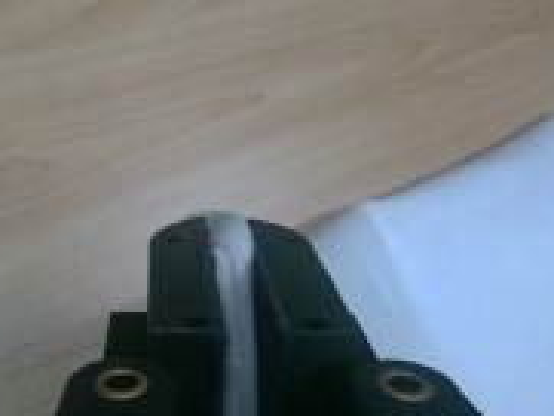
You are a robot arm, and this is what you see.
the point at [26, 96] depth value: 22 cm
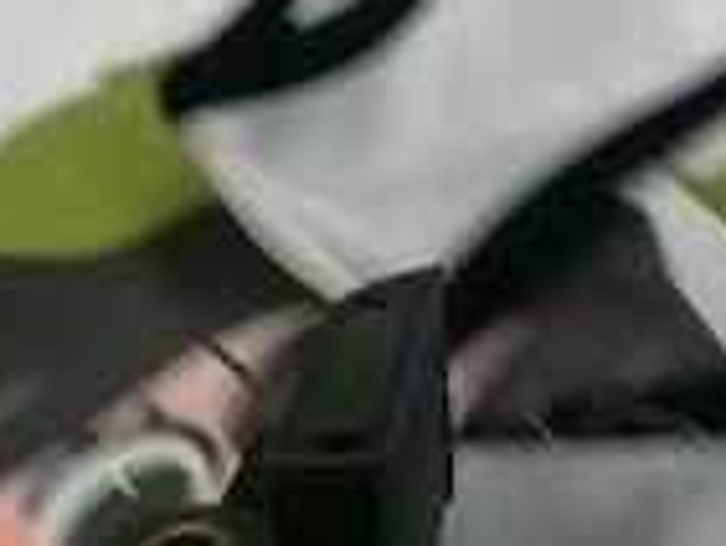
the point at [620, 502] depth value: 14 cm
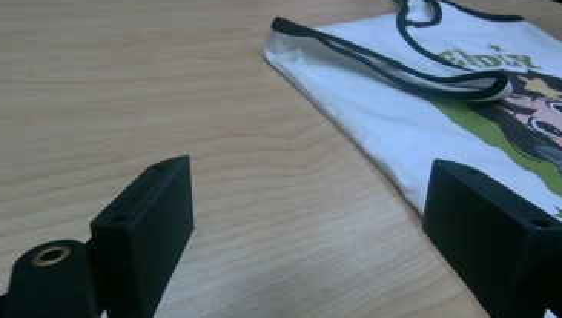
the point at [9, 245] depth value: 13 cm
